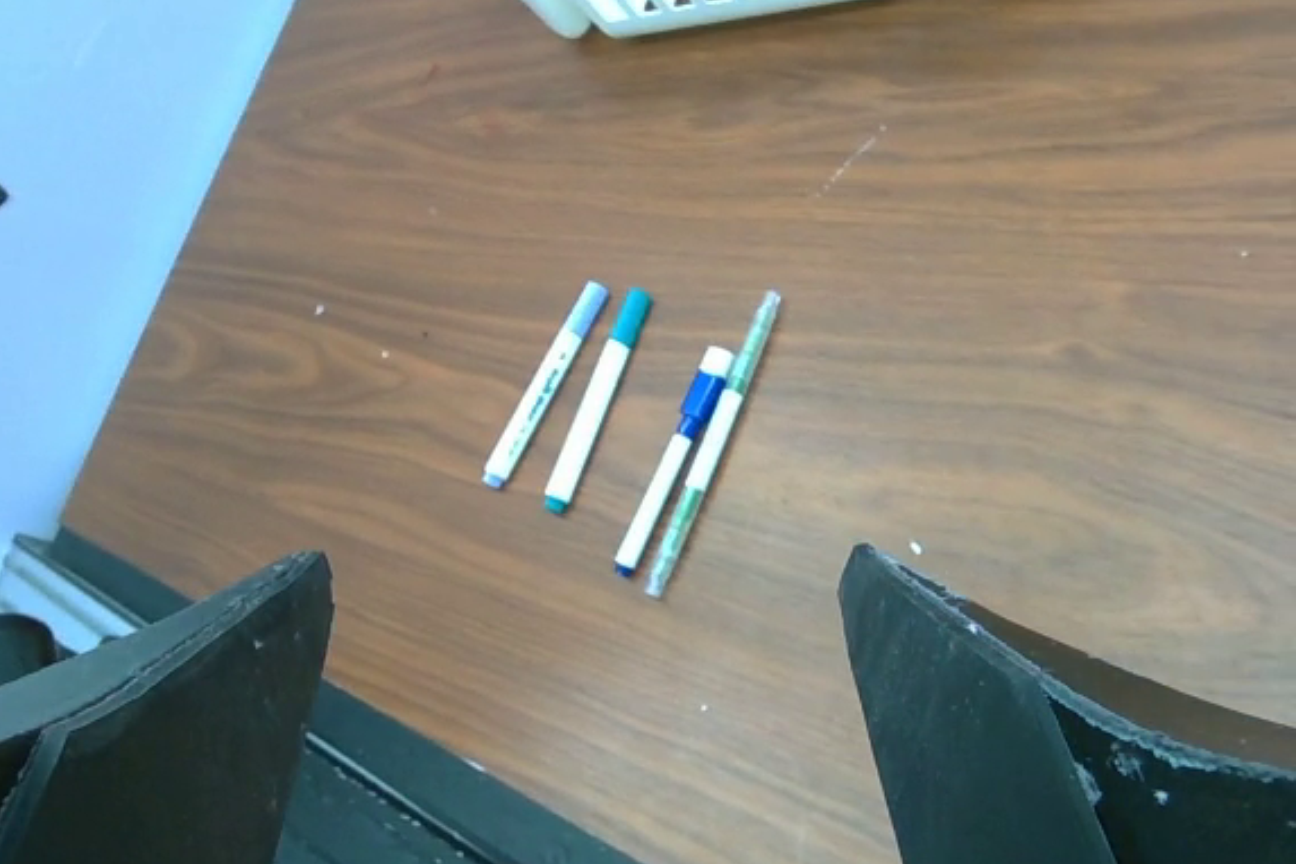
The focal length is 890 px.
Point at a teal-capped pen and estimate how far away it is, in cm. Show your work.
Position in the image: (600, 394)
Opposite edges: (551, 510), (642, 291)
Apparent size = sqrt((642 - 551)^2 + (510 - 291)^2) = 237 px
True size: about 12.2 cm
Distance from the camera = focal length * true size / apparent size = 890 * 12.2 / 237 = 45.8 cm
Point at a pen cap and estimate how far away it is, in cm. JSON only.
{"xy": [634, 308], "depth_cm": 45.9}
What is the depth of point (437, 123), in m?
0.617
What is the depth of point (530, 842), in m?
0.407
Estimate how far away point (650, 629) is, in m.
0.408
